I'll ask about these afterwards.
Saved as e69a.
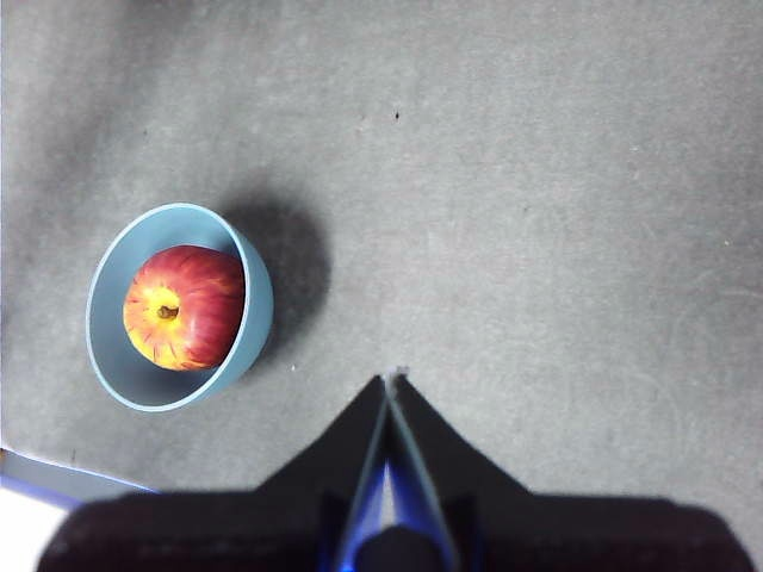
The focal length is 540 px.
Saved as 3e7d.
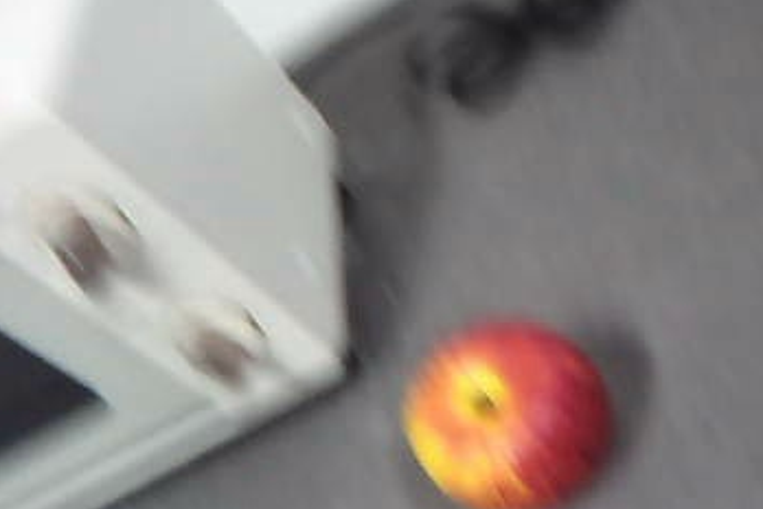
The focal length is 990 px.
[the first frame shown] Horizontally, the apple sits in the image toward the left.
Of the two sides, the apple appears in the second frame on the right.
